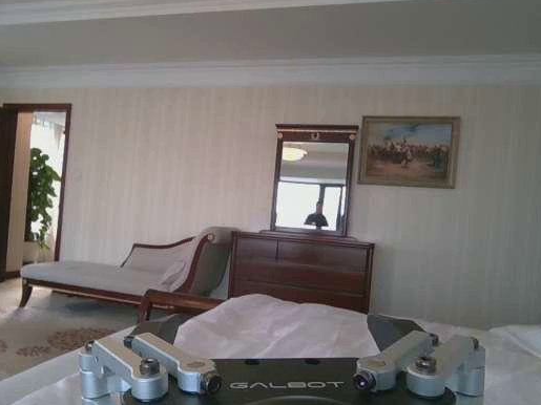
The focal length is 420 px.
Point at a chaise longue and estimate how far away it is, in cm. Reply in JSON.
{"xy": [190, 264], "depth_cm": 323.6}
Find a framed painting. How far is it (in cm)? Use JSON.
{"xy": [404, 151], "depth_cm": 348.2}
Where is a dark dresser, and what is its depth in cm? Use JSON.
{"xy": [303, 269], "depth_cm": 325.0}
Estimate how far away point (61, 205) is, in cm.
435.5
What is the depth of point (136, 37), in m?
3.46
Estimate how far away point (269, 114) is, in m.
3.79
